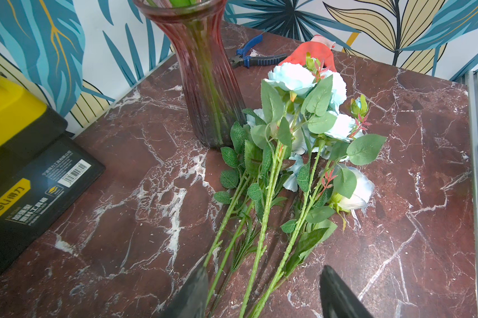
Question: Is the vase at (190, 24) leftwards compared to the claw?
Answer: yes

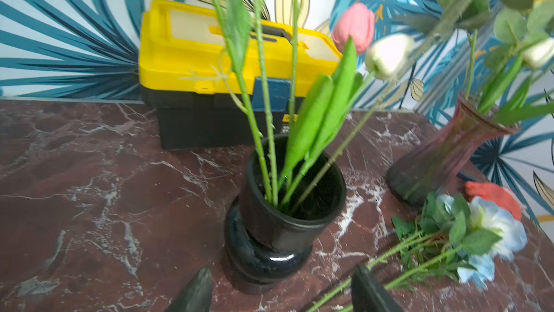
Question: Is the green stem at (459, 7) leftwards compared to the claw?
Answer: no

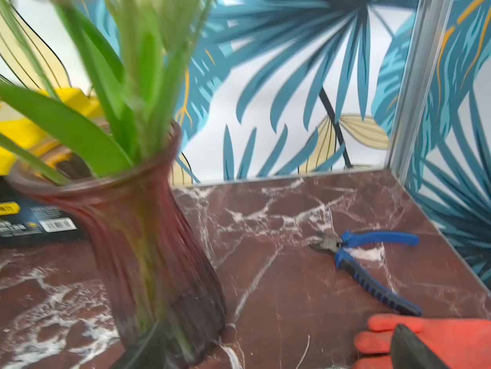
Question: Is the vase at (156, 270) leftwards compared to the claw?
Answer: yes

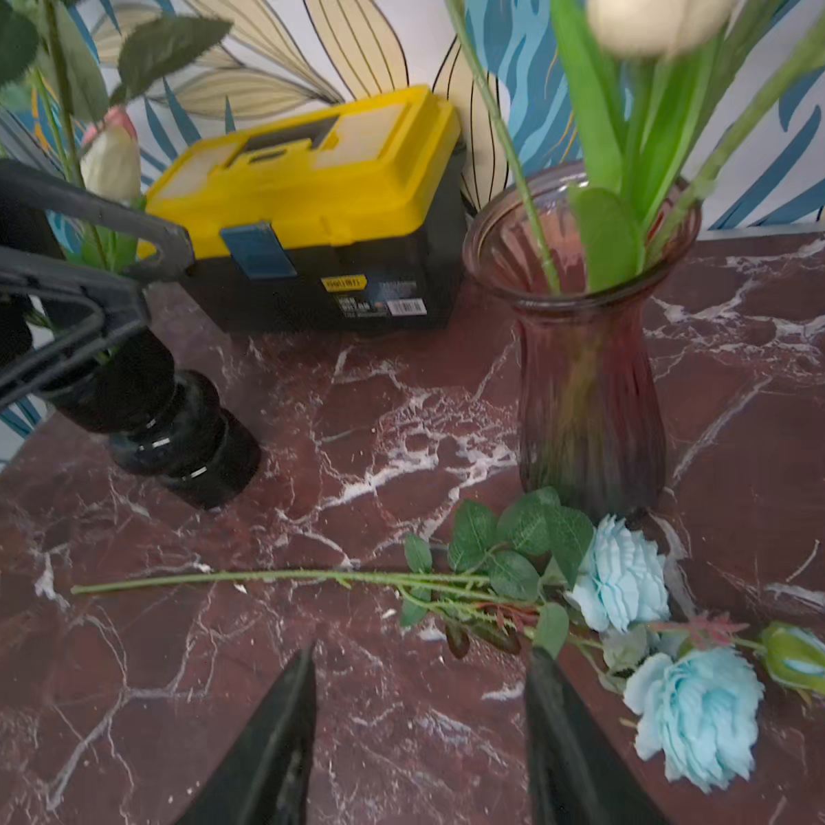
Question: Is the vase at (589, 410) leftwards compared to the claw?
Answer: no

